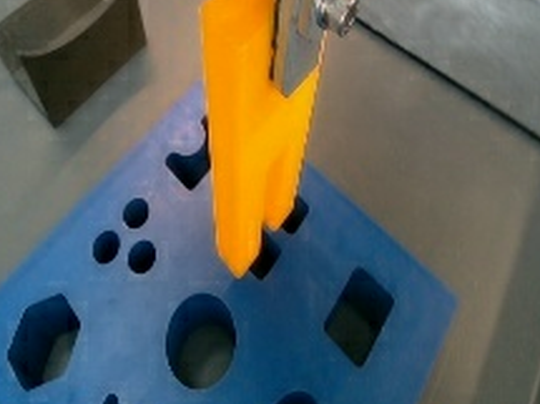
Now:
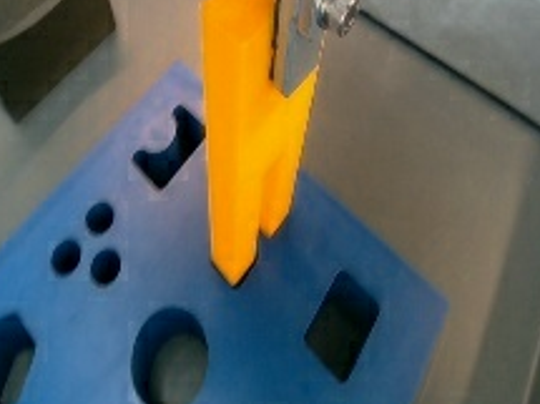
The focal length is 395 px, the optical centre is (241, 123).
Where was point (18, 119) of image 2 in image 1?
[58, 123]
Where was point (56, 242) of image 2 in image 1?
[97, 233]
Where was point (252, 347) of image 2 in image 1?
[276, 332]
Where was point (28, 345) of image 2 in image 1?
[68, 327]
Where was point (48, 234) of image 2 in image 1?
[90, 226]
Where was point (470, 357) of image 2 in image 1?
[480, 357]
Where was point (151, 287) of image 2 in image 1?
[184, 275]
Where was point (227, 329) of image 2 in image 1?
[253, 316]
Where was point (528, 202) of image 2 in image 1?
[537, 214]
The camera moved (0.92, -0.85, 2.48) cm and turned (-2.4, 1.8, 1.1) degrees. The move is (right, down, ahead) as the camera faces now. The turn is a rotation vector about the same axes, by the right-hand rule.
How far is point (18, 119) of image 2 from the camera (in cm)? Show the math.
Same point in image 1: (58, 123)
Lens distortion: small
Without the rotation = (58, 123) rotated by (2.4, -1.8, -1.1) degrees = (42, 110)
Shift in x = 42 - 18 = 24 px
Pixels from centre = 42 - 241 = -199 px
Depth = (focal length * move right - pixels from centre * move ahead) / shift = (395 * 0.92 - (-199) * 2.48) / 24 = (363.4 - (-493.52)) / 24 = 856.92 / 24 = 35.7 cm
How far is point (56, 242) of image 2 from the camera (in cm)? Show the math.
Same point in image 1: (97, 233)
Lens distortion: small, but non-square pixels can throw off triangulation
Depth ~ 24.7 cm
